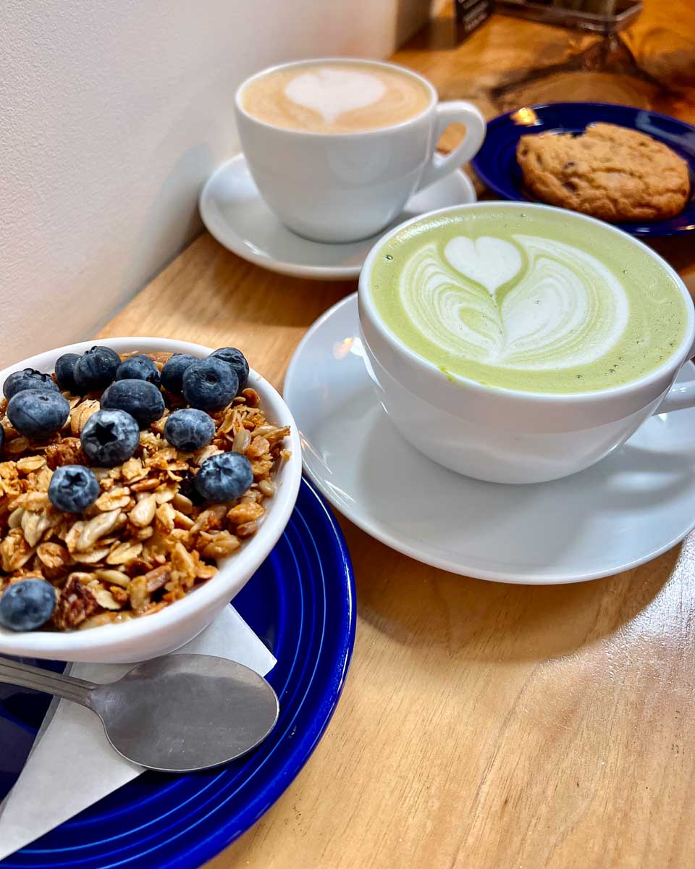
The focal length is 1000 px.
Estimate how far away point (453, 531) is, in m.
0.35
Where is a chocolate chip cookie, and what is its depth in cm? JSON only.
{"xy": [604, 172], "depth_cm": 50.9}
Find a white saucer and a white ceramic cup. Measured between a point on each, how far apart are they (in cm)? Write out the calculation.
White saucer: pixel (287, 248), depth: about 48.6 cm
White ceramic cup: pixel (351, 164), depth: about 44.3 cm
Difference across the image: about 4.3 cm
Depth difference = 48.6 - 44.3 = 4.3 cm
Distance = sqrt(difference across the image^2 + depth difference^2) = sqrt(4.3^2 + 4.3^2) = 6.1 cm
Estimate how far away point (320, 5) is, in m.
0.57
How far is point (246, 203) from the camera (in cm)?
50.9
